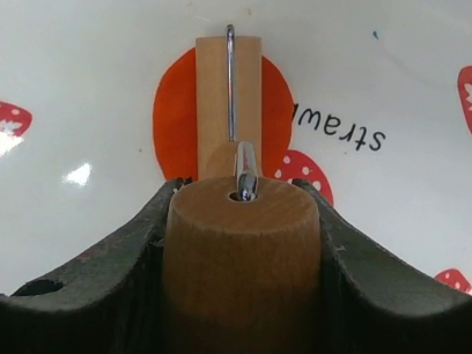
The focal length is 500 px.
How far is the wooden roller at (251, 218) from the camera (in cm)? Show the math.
Real span ≈ 2.9 cm
Edges: (168, 218), (318, 218)
Span in the image = 318 - 168 = 150 px
Depth = focal length · real span / span in the image = 500 · 2.9 / 150 = 9.7 cm
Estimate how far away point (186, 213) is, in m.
0.097
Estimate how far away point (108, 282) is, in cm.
7.7
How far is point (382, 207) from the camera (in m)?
0.299
